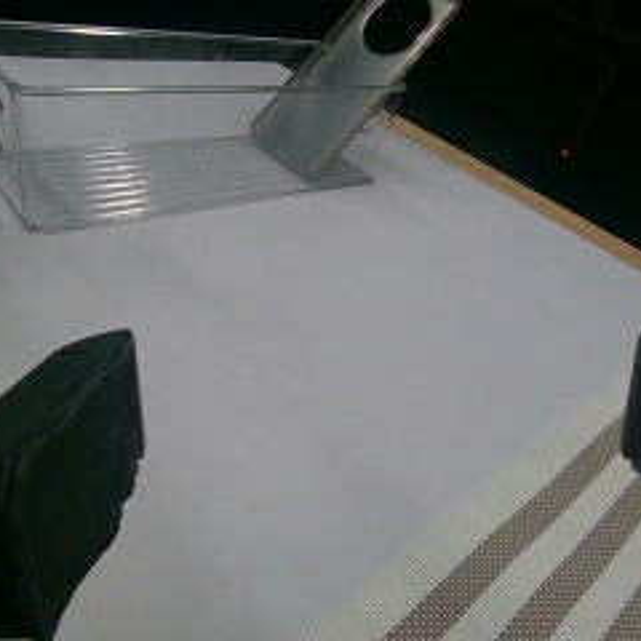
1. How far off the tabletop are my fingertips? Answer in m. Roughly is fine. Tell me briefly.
The tips are 0.10 m up.
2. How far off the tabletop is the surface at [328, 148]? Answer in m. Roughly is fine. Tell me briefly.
Its height is 0.03 m.
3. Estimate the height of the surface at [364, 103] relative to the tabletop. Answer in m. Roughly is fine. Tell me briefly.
Its height is 0.06 m.
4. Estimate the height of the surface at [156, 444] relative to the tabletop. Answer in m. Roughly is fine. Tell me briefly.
Its height is 0.00 m.
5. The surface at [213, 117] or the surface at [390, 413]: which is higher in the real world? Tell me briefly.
It's the surface at [213, 117].
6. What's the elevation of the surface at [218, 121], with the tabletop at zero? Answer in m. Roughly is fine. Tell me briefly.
Its height is 0.05 m.
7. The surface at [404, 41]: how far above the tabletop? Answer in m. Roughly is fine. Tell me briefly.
It's 0.10 m up.
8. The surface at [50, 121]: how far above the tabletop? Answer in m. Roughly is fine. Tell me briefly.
Its height is 0.05 m.
